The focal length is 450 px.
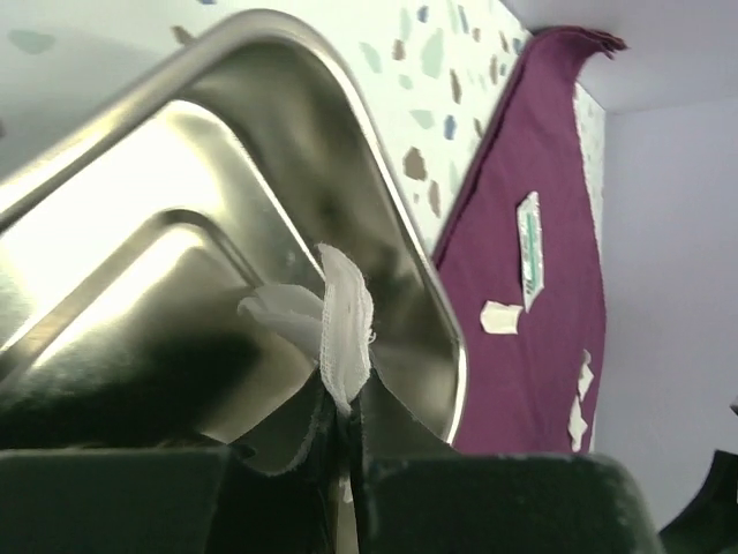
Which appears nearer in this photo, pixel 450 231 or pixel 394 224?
pixel 394 224

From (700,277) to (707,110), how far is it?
0.820 ft

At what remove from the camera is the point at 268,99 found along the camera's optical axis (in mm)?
122

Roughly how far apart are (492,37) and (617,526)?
343mm

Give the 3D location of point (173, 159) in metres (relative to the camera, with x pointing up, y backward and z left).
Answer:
(0.033, -0.122, 0.055)

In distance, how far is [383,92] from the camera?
0.206 metres

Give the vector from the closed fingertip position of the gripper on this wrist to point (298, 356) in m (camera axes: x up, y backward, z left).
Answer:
(-0.002, -0.010, 0.019)

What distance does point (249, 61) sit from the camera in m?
0.102

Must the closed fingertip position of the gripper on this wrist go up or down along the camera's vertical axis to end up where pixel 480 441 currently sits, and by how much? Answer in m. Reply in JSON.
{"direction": "down", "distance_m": 0.090}

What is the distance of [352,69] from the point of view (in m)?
0.187

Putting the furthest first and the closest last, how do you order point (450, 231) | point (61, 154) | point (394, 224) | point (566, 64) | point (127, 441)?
point (566, 64) → point (450, 231) → point (394, 224) → point (127, 441) → point (61, 154)

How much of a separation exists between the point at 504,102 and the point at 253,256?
0.829ft

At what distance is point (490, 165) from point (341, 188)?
191 millimetres

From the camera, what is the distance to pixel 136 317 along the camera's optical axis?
116 millimetres

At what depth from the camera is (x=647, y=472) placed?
772mm

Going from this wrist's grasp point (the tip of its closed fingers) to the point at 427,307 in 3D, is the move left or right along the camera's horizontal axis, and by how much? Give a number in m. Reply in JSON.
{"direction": "right", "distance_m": 0.027}

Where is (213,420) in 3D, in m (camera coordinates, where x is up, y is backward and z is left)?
(-0.042, -0.134, 0.049)

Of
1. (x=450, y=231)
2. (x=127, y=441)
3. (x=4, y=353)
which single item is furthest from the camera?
(x=450, y=231)

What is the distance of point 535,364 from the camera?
428mm

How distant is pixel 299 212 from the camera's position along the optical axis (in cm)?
15.6

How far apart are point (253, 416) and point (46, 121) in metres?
0.097

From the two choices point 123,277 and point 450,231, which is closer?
point 123,277

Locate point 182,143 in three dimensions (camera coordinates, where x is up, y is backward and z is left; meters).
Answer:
(0.038, -0.124, 0.054)

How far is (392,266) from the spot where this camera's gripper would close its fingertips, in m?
0.035

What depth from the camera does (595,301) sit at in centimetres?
67.6

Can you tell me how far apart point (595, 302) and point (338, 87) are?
66.4cm

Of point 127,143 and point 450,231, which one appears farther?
point 450,231
